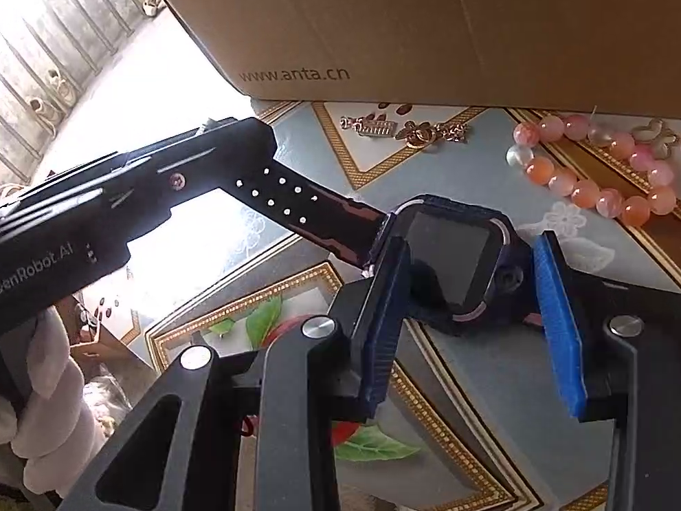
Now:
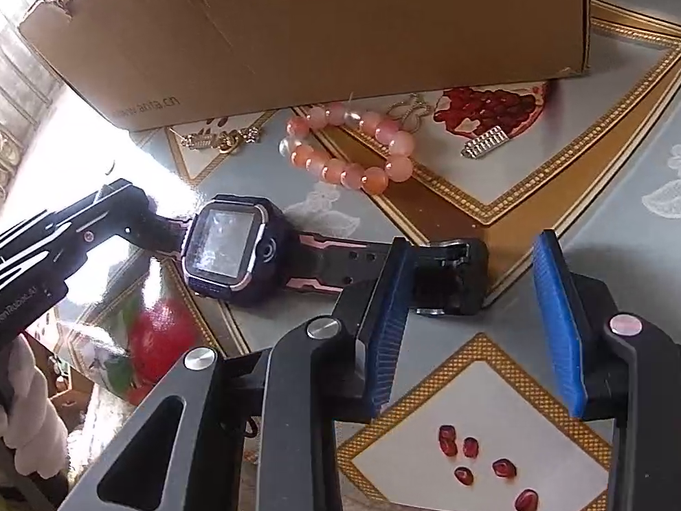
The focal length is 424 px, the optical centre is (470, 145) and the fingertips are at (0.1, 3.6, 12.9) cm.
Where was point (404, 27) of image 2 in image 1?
out of view
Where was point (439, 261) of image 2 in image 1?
out of view
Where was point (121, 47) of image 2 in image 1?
out of view
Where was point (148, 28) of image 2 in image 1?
out of view
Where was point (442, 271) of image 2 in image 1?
out of view
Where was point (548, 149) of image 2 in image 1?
out of view
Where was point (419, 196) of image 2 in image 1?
[678, 232]
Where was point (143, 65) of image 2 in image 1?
[319, 25]
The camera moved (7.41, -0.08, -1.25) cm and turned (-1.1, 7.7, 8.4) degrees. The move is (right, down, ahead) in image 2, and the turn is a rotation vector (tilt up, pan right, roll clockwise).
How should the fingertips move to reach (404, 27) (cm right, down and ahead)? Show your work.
Same point in image 1: out of view, so can't triangulate
Depth by eye ≈ 14.5 cm
Right of the camera ≈ -2.3 cm
Down from the camera ≈ -4.2 cm
From the fingertips = (right, down, depth) - fingertips = (-2.3, -4.2, 14.5) - (0.1, 3.6, 12.9) = (-2.4, -7.8, 1.6) cm
Between the fingers? no
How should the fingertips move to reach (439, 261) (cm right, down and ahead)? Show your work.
Same point in image 1: out of view, so can't triangulate
Depth by eye ≈ 12.3 cm
Right of the camera = (x - centre x) · depth / focal length = (439 - 470) · 12.3 / 424 = -0.9 cm
Down from the camera = (y - centre y) · depth / focal length = (261 - 145) · 12.3 / 424 = 3.4 cm
From the fingertips = (right, down, depth) - fingertips = (-0.9, 3.4, 12.3) - (0.1, 3.6, 12.9) = (-1.0, -0.2, -0.6) cm
Between the fingers? yes
